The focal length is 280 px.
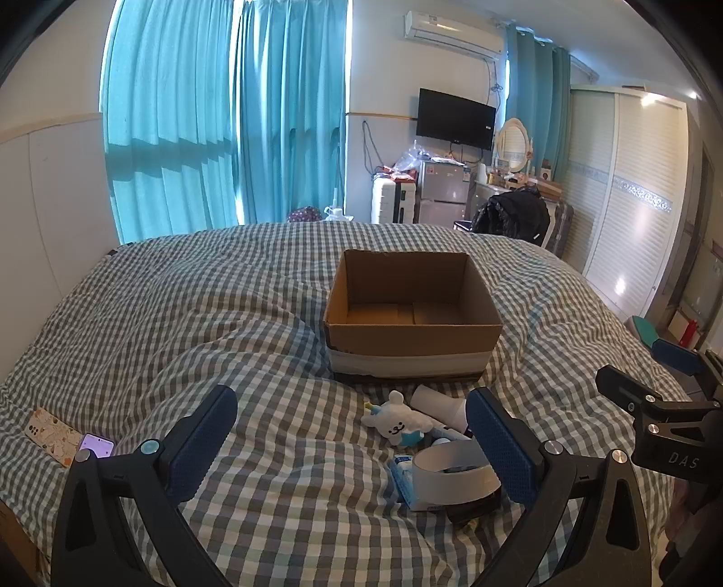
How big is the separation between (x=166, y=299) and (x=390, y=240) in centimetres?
52.8

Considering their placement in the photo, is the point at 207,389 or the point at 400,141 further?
the point at 400,141

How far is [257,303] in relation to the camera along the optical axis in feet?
1.453

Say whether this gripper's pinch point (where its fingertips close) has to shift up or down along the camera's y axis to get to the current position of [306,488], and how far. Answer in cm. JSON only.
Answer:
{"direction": "down", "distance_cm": 10.1}

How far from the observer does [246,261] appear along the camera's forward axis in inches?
24.09

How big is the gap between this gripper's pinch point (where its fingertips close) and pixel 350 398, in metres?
0.205

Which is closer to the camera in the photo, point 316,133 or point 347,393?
point 347,393

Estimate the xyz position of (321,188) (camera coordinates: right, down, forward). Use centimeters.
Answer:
(-26.1, -107.9, 230.2)

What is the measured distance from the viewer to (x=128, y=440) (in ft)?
0.801

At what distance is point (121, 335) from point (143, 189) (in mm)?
860

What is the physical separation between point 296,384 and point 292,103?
7.903 ft

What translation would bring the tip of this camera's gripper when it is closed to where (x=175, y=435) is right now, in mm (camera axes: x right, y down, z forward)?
(-53, 4, -64)

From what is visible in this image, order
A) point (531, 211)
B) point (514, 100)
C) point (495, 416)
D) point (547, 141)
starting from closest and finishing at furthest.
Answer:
point (495, 416) < point (531, 211) < point (514, 100) < point (547, 141)

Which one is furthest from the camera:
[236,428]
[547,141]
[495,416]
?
[547,141]

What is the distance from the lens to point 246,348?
0.350 meters

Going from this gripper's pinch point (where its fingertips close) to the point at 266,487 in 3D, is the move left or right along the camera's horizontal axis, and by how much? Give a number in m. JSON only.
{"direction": "left", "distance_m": 0.062}

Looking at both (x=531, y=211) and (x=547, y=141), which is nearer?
(x=531, y=211)

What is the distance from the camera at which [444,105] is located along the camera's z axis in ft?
5.687

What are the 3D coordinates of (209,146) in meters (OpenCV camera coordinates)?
(-0.910, -1.053, 1.411)

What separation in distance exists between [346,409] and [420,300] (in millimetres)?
272

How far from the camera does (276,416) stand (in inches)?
9.62

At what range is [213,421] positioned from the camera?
0.082m

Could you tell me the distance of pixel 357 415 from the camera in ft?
0.992

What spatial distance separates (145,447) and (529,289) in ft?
2.116

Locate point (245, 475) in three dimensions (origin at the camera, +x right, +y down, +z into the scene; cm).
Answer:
(-8.0, 12.6, 17.4)

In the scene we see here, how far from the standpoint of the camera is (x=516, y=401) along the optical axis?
0.302 m

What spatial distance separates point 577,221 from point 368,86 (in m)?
2.324
